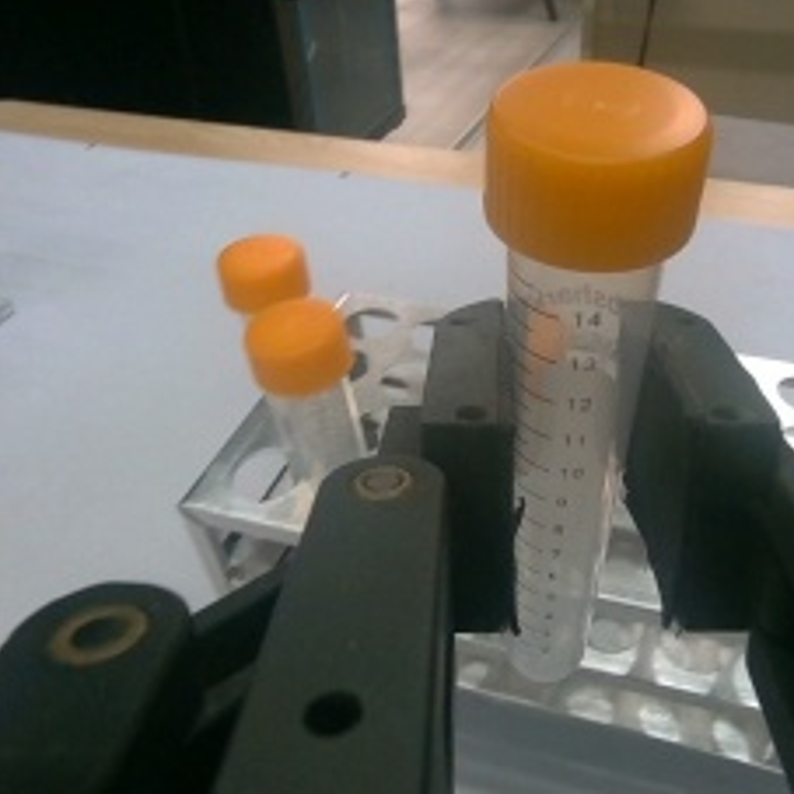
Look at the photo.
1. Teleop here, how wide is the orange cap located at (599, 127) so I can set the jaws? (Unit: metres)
roughly 0.018 metres
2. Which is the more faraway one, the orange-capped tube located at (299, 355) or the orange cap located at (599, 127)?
the orange-capped tube
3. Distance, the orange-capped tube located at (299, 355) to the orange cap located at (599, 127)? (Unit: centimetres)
roughly 10.7 centimetres
